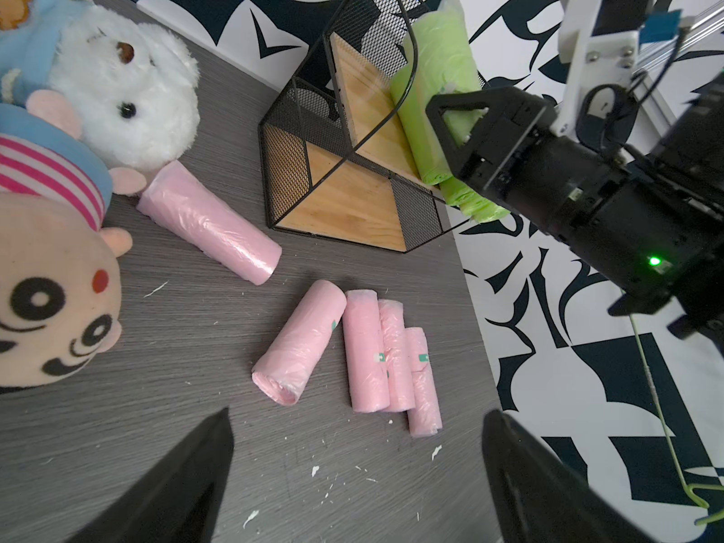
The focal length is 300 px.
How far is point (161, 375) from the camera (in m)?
0.264
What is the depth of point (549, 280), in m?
0.709
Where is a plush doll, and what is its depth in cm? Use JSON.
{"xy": [16, 278], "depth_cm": 15.0}
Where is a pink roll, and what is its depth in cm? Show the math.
Location: (182, 206)
Endpoints: (197, 247), (227, 205)
Size in the image = sqrt((227 - 197)^2 + (247 - 205)^2) = 52 px
Real size: about 4.9 cm
Distance from the camera = focal length * real size / size in the image = 300 * 4.9 / 52 = 28.3 cm
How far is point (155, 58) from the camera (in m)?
0.259
